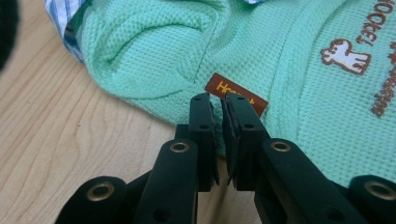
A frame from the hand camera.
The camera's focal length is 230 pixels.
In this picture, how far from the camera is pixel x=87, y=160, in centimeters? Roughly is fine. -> It's roughly 11 centimeters from the lens.
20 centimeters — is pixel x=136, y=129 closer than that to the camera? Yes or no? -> yes
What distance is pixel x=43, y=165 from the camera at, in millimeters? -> The depth is 111 millimeters.
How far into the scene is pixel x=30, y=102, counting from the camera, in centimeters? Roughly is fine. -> 13 centimeters from the camera.
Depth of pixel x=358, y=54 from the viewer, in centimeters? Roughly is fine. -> Pixel x=358, y=54 sits about 12 centimeters away.
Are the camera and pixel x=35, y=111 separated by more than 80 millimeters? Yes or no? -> yes
